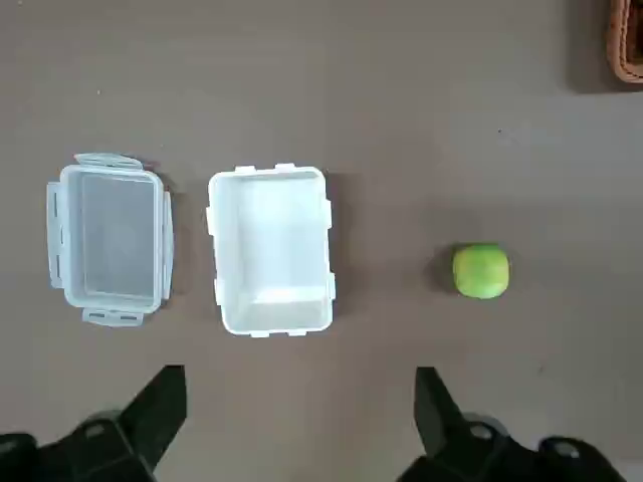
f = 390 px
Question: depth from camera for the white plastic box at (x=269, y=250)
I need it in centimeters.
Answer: 61.6 centimeters

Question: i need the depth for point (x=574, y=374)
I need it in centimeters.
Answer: 64.5 centimeters

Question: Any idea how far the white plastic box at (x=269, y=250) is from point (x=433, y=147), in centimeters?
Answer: 29.6 centimeters

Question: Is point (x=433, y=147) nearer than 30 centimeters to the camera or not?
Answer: no

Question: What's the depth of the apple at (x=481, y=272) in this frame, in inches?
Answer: 21.6 inches

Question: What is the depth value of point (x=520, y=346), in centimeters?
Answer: 63.9 centimeters

